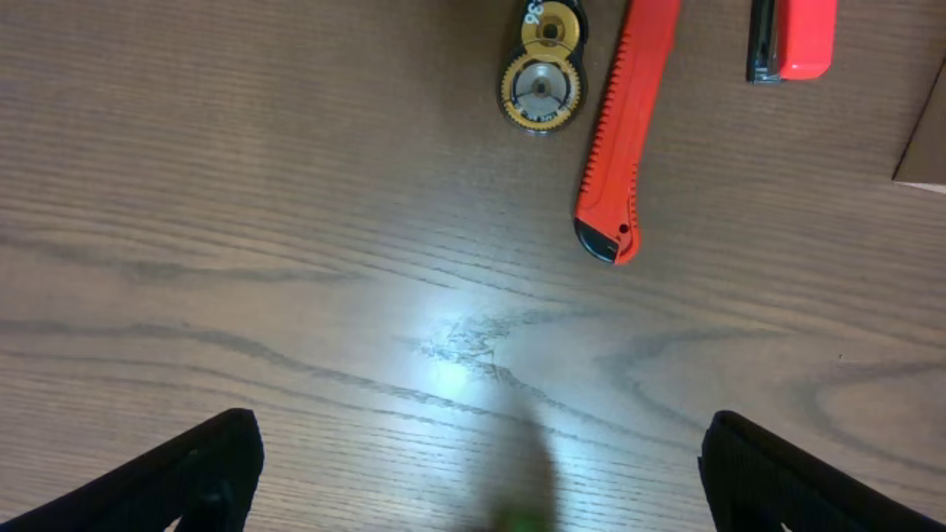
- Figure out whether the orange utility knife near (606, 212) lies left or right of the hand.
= right
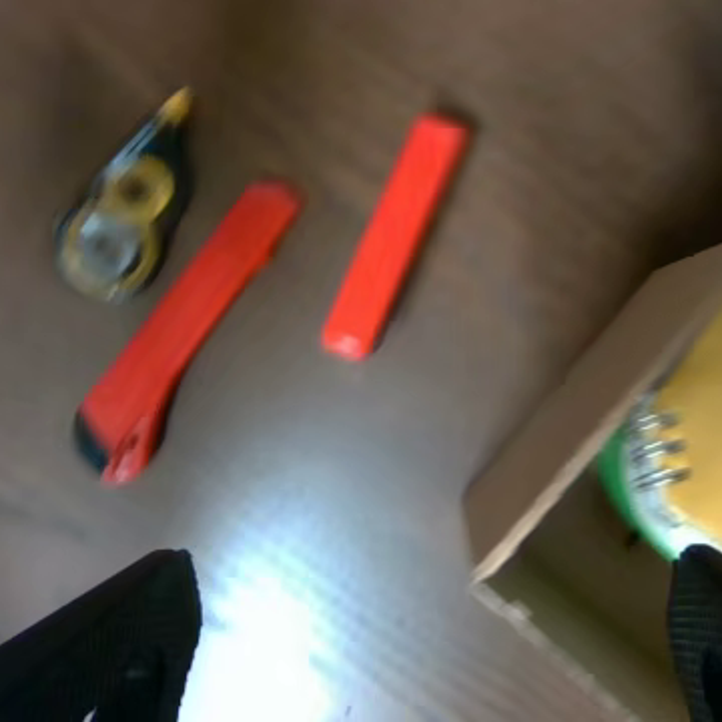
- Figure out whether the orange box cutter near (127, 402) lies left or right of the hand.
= left
